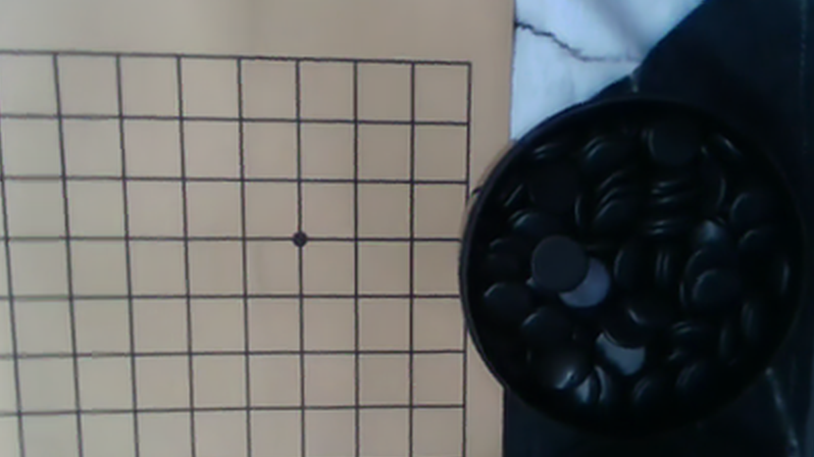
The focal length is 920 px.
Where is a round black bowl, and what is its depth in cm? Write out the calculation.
Location: (635, 178)
Endpoints: (460, 266), (806, 266)
Span in the image = 806 - 460 = 346 px
Physical span ≈ 12.9 cm
Depth = focal length * physical span / span in the image = 920 * 12.9 / 346 = 34.3 cm
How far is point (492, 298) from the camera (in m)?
0.340
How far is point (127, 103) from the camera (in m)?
0.356
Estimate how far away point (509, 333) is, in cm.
34.7
